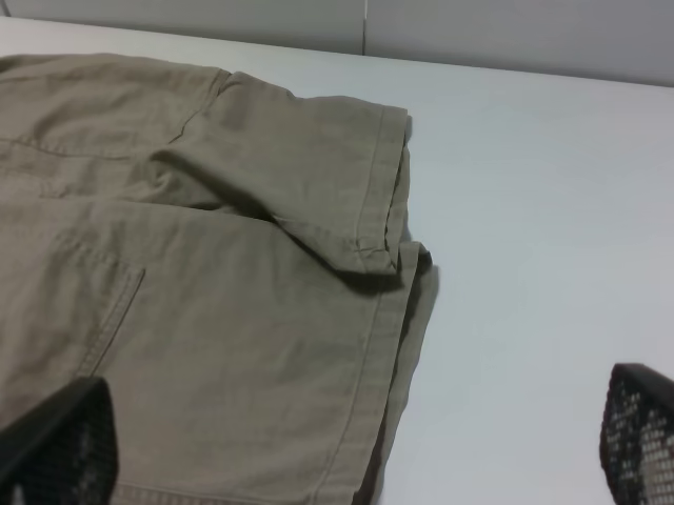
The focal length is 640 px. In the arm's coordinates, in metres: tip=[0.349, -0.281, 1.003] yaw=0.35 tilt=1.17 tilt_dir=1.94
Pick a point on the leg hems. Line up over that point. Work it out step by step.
Leg hems: pixel (391, 263)
Spot straight below the gripper: below the picture
Gap right in the picture ~ 0.032 m
Gap up in the picture ~ 0.237 m
Picture right, in the arm's axes = (cos(yaw), sin(yaw)) = (cos(0.35), sin(0.35)) = (0.939, 0.343)
Picture up, in the arm's axes = (-sin(yaw), cos(yaw)) = (-0.343, 0.939)
Move = gap right * picture right + gap up * picture up = 0.032 * (0.939, 0.343) + 0.237 * (-0.343, 0.939) = (-0.051, 0.234) m
New position = tip + move = (0.349, -0.281) + (-0.051, 0.234) = (0.298, -0.047) m
Length of the move = sqrt((-0.051)**2 + 0.234**2) = 0.239 m
Lined up before the move (within 0.02 m)? 0.239 >= 0.02, so no
